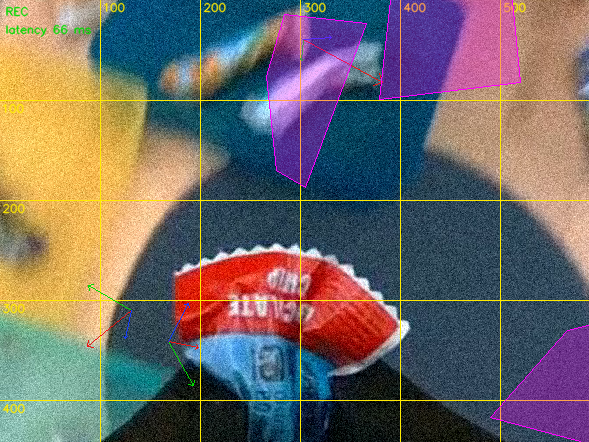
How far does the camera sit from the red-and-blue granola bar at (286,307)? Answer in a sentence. I'd estimate 8.1 centimetres.
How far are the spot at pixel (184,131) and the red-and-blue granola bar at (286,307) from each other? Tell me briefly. 38.6 centimetres
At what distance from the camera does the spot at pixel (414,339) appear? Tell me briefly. 44.9 centimetres, roughly.
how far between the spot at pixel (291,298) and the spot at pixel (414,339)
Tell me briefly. About 38.6 centimetres.
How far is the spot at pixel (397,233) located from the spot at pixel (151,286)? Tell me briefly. roughly 20.1 centimetres
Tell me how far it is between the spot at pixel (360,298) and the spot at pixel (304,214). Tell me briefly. Just about 38.3 centimetres.
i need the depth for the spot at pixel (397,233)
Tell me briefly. 47.7 centimetres from the camera.
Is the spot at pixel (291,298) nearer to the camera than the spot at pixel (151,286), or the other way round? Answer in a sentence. The spot at pixel (291,298) is nearer the lens.
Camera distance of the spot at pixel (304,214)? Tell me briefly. Depth: 46.5 centimetres.
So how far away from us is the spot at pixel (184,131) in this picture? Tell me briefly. 44.8 centimetres, roughly.
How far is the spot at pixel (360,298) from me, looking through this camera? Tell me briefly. Roughly 8.2 centimetres from the viewpoint.
